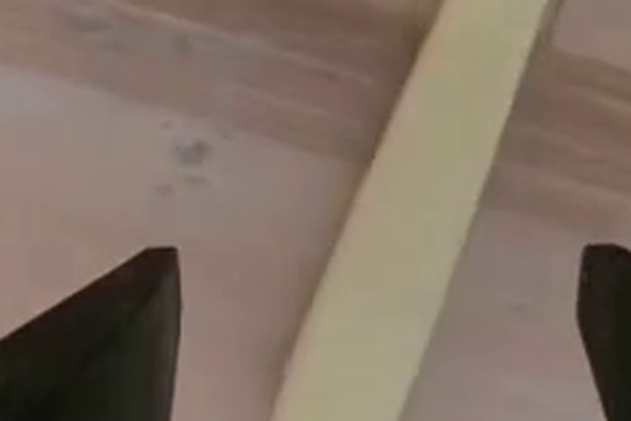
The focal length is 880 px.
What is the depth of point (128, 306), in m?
0.09
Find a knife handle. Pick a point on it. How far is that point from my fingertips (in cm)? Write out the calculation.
Where the fingertips would meet: at (378, 278), depth ≈ 10.9 cm
Knife handle: at (370, 325), depth ≈ 14.6 cm
Ahead = object depth - fingertip depth = 14.6 - 10.9 = 3.7 cm
Right of the fingertips ≈ 0.2 cm
Down from the fingertips ≈ 1.4 cm
Straight-line distance = sqrt(ahead^2 + right^2 + down^2) = sqrt(3.7^2 + 0.2^2 + 1.4^2) = 4.0 cm
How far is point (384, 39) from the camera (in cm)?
13.4
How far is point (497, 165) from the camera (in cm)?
14.1
